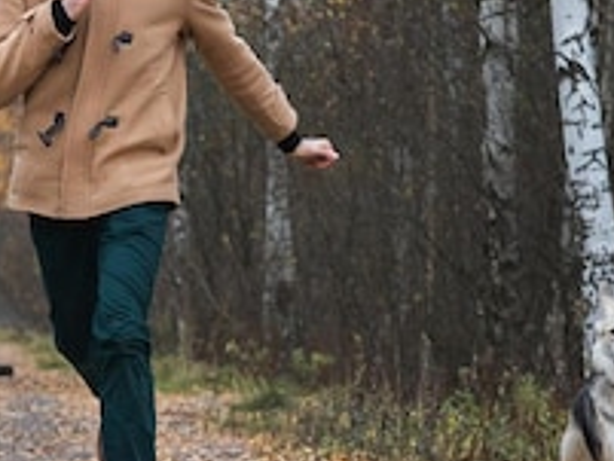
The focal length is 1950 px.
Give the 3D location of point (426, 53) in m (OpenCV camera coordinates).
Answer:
(1.08, -1.62, 18.03)

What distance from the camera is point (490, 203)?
15.8m

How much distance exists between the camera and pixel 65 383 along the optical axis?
30092 mm

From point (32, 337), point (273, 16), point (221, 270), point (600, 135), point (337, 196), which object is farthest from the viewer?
point (32, 337)

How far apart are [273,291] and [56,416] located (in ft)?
16.6

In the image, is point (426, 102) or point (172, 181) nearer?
point (172, 181)

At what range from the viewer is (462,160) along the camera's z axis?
55.9 feet

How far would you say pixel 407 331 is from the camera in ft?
60.0

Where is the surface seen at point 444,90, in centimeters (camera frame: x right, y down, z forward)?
(124, -128, 1794)

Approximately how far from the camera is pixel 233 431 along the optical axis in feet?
55.7

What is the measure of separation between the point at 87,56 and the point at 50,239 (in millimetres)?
655

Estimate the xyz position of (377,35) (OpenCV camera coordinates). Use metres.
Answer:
(0.67, -1.88, 18.96)

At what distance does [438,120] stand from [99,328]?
11.9 m

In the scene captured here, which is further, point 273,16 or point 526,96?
point 273,16

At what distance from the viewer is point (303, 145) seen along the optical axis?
6.77 metres

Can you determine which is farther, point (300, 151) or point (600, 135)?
point (600, 135)

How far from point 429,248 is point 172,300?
17149 mm

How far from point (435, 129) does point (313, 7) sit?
5.80m

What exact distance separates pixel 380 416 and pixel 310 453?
57 centimetres

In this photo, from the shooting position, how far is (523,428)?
12.7m

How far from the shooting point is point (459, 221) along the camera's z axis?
17.5 m

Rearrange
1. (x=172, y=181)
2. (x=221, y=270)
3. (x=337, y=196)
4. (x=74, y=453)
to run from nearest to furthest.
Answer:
1. (x=172, y=181)
2. (x=74, y=453)
3. (x=337, y=196)
4. (x=221, y=270)

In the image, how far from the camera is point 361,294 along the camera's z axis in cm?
1964
